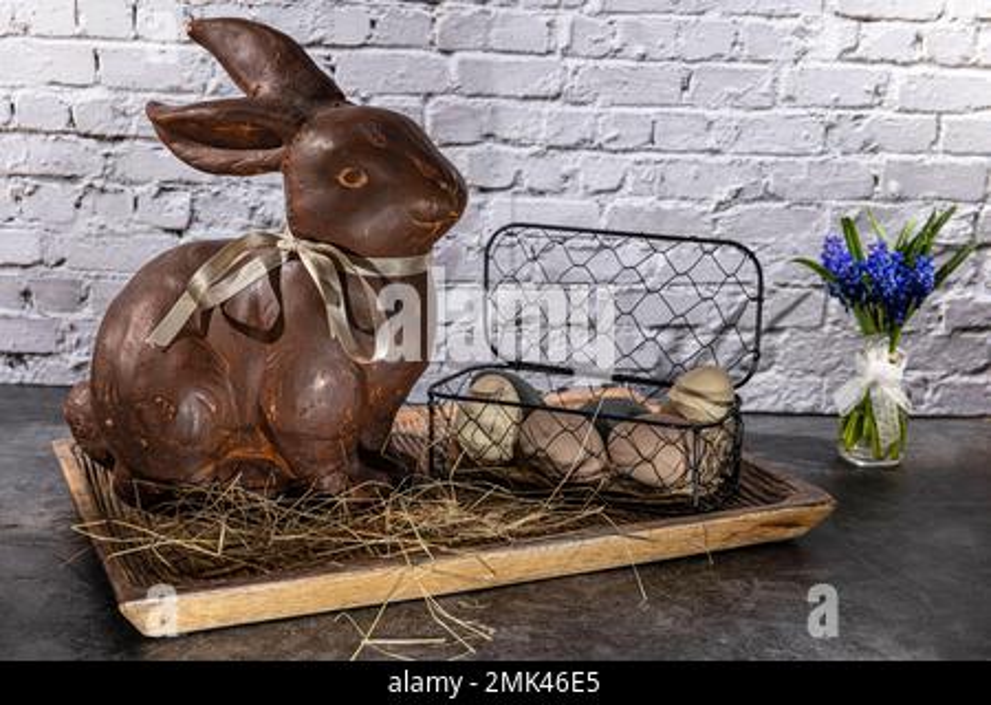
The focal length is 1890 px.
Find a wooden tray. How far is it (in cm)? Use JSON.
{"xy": [456, 573], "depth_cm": 110.4}
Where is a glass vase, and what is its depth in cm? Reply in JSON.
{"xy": [875, 408], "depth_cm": 138.2}
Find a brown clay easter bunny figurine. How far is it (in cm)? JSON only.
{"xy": [280, 318], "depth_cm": 113.9}
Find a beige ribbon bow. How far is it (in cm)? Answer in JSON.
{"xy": [274, 256], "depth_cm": 114.3}
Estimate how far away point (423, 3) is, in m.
1.497
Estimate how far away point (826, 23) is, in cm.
152.8
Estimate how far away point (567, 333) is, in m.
1.572
